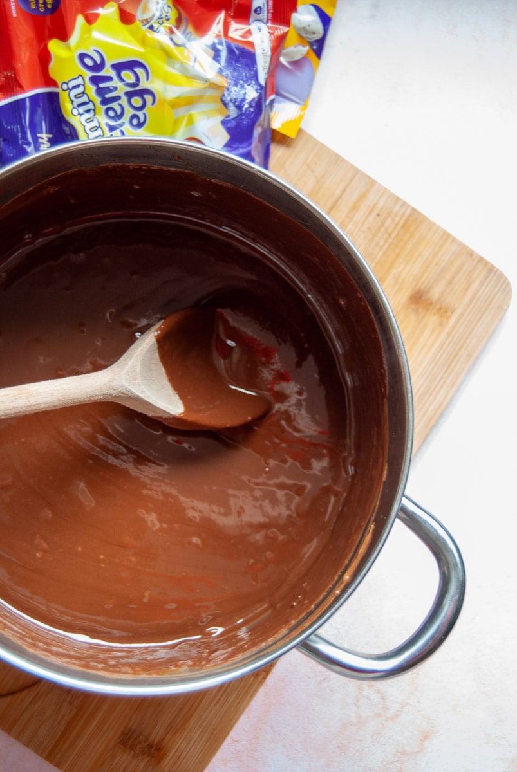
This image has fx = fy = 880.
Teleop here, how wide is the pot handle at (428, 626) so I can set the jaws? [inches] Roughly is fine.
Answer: 3in
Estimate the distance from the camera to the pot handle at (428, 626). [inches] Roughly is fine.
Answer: 14in
